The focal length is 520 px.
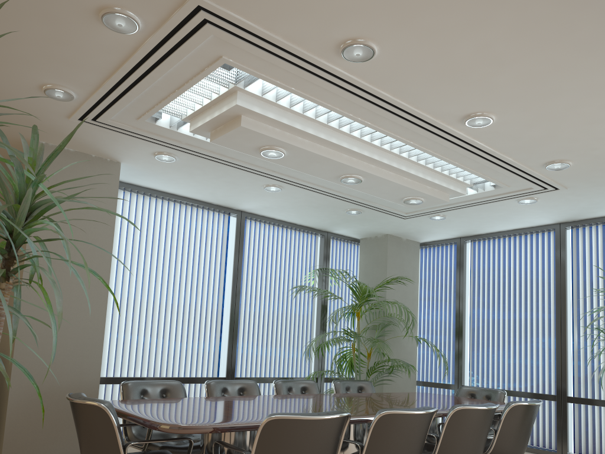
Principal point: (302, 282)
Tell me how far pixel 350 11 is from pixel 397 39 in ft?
1.24

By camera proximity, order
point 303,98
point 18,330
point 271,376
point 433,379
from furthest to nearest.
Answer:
point 433,379 > point 271,376 > point 18,330 > point 303,98

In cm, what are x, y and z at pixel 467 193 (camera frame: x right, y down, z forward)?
(187, -101, 591)

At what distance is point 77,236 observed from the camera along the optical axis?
16.8 feet

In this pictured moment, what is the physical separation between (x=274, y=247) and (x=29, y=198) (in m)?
6.36

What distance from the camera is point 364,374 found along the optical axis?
815 cm

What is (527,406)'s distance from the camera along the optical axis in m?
4.59

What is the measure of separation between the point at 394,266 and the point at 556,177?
327 centimetres

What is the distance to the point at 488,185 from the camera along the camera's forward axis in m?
5.72

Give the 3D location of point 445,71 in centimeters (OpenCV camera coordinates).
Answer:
(92, -136, 335)

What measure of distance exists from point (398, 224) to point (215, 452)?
16.2 ft

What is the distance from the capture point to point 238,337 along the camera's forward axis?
23.4 ft

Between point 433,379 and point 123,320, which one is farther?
point 433,379

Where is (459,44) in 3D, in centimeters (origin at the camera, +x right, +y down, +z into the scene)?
(92, -139, 305)

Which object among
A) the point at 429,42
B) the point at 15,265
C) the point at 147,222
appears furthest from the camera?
the point at 147,222

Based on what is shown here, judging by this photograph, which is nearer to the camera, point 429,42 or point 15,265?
point 15,265

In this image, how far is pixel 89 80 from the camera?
3717 mm

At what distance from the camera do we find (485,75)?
3.38 metres

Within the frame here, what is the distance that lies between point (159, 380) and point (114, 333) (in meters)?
1.52

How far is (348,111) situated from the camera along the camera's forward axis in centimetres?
399

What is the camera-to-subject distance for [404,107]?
3845 mm

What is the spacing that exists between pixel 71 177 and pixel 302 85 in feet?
8.93

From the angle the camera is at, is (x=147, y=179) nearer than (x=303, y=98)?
No
